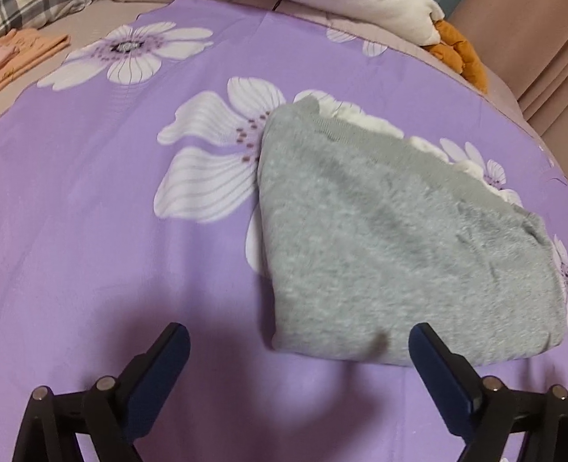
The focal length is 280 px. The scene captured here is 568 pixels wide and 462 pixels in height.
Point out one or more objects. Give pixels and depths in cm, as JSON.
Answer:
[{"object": "purple flowered bedspread", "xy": [78, 235], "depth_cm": 13.4}, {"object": "grey sweatshirt", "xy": [395, 248], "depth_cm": 17.0}]

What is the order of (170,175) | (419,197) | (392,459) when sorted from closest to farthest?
1. (392,459)
2. (170,175)
3. (419,197)

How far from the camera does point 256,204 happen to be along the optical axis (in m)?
0.185

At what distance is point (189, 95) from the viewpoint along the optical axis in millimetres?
230

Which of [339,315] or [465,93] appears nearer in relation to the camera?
[339,315]

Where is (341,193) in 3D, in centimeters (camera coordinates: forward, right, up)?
(17.9, 3.8, 2.5)

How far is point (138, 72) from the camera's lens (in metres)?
0.237

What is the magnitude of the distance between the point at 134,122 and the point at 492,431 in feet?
0.900

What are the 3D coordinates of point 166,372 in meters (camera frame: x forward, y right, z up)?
(0.084, -0.044, -0.051)

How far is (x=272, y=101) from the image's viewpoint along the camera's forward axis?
0.264m

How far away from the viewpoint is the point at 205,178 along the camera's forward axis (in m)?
0.181

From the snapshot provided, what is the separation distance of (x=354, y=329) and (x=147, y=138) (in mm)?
199

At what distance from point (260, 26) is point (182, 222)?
0.439m

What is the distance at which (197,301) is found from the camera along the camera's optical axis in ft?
0.450

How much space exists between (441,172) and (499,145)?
38.3cm

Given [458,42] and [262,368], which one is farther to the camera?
[458,42]

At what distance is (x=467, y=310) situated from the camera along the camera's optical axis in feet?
0.521

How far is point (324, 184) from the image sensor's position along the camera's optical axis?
18.0 cm
